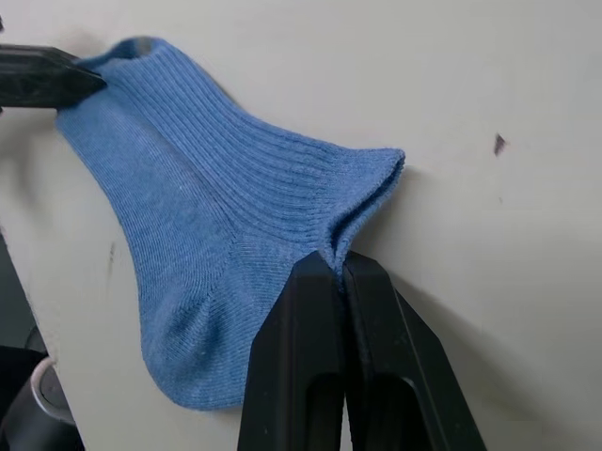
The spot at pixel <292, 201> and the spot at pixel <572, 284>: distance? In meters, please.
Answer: Estimated: 0.078 m.
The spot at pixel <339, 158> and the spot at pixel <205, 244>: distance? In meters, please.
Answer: Estimated: 0.055 m.
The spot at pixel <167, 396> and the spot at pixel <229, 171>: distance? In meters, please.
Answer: Estimated: 0.079 m.
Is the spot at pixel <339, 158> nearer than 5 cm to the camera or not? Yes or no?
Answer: No.
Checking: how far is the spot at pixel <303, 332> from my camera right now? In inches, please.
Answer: Close to 2.5 in.
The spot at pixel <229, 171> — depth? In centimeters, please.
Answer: Depth: 13.9 cm.
